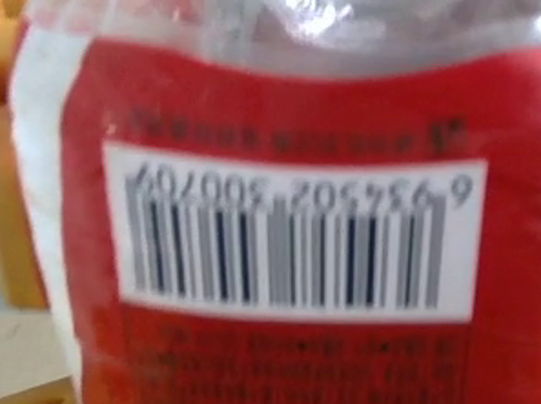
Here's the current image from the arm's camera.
How far into the scene is the surface at <10, 39>, counting from the camera?
=> 73 millimeters
Is the surface at <159, 191> less than 90 millimeters away from where the picture was taken? Answer yes or no.
=> yes
Report the point-to-point distance between the surface at <10, 39> and the surface at <24, 383>.
=> 640 millimeters
Say the depth of the surface at <61, 401>.
=> 87 millimeters
what's the real distance the surface at <61, 401> to the surface at <30, 146>
=> 40 millimeters
How far off is the surface at <24, 383> from whoever took this picture?
=> 660 millimeters
In three-dimensional space, how far apart are the surface at <159, 191> and the surface at <11, 179>?
=> 18 millimeters
What's the z-distance of the surface at <212, 146> from the camera?
=> 51 millimeters
